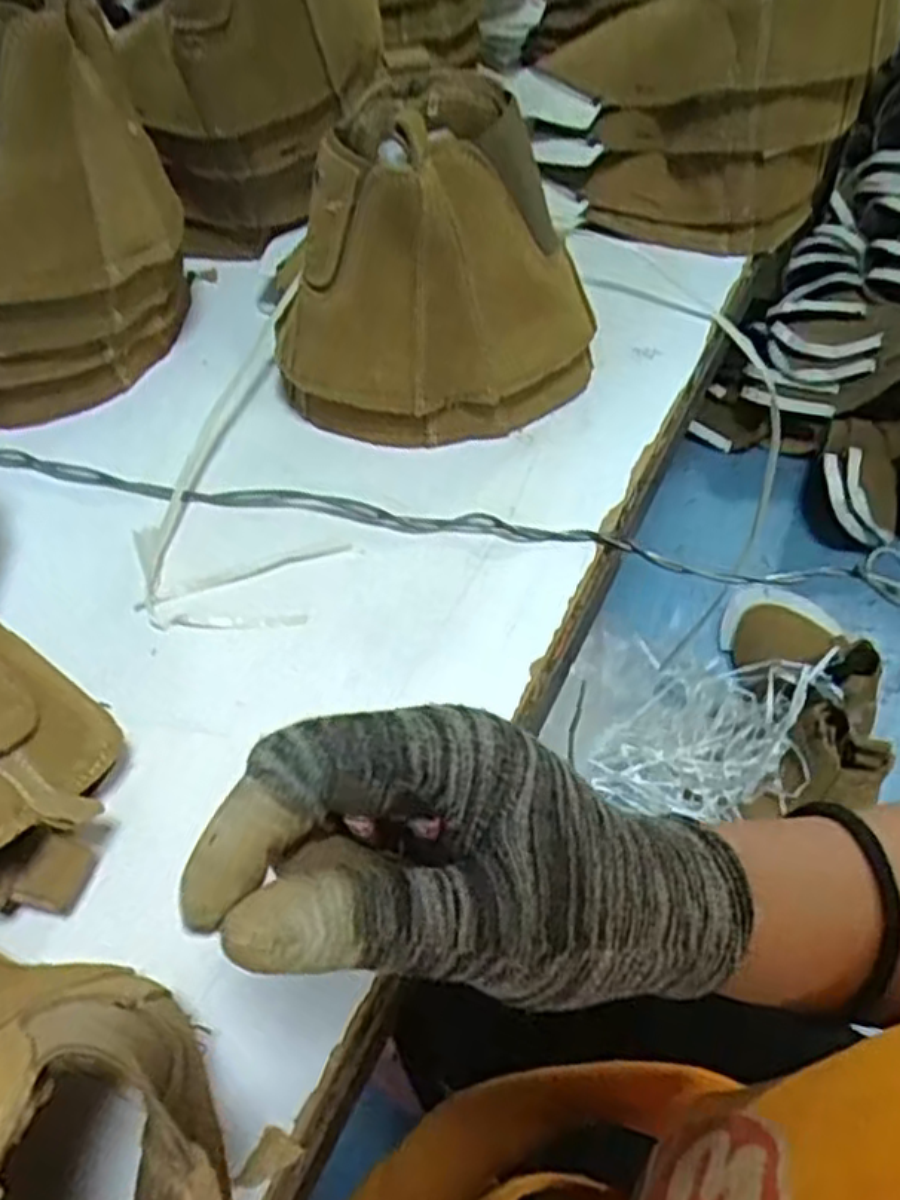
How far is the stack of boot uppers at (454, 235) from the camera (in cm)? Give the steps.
Edges: (433, 73), (433, 447)
Physical span ≈ 18.8 cm
Span in pixels = 447 − 73 = 374 px
Focal length ≈ 930 px
Depth = focal length × physical span ÷ span in pixels = 930 × 18.8 ÷ 374 = 46.7 cm
